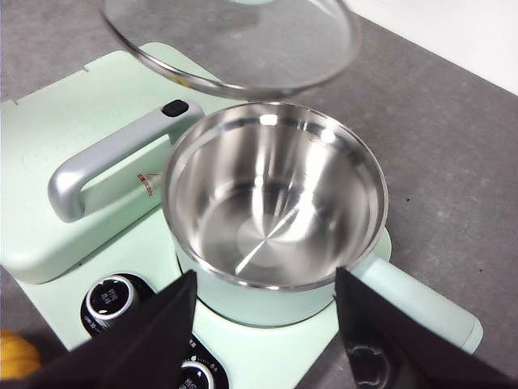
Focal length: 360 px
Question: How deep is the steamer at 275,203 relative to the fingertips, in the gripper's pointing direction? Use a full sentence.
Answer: In the gripper's forward direction, the gap from the tips to the steamer at 275,203 measures 19.7 centimeters.

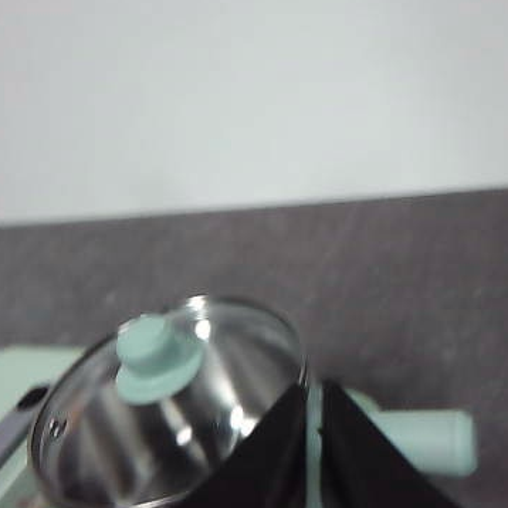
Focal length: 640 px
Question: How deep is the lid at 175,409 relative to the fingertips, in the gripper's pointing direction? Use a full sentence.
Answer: In the gripper's forward direction, the gap from the tips to the lid at 175,409 measures 17.7 centimeters.

